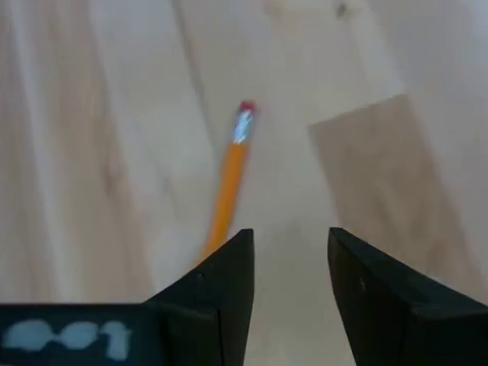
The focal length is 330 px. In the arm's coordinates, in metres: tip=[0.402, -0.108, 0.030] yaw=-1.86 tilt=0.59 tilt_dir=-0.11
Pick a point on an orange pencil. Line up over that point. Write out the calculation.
Orange pencil: at (230, 183)
Going straight down, the gripper lands at: (297, 248)
Error right in the picture ≈ -0.029 m
Error up in the picture ≈ 0.029 m
Picture right, in the arm's axes = (cos(yaw), sin(yaw)) = (cos(-1.86), sin(-1.86)) = (-0.285, -0.958)
Picture up, in the arm's axes = (-sin(yaw), cos(yaw)) = (0.958, -0.285)
Move = error right · picture right + error up · picture up = -0.029 · (-0.285, -0.958) + 0.029 · (0.958, -0.285) = (0.036, 0.020) m
New position = tip + move = (0.402, -0.108) + (0.036, 0.020) = (0.438, -0.088) m
Distance to move = √(0.036² + 0.020²) = 0.041 m
Lined up before moving (within 0.02 m)? 0.041 ≥ 0.02, so no
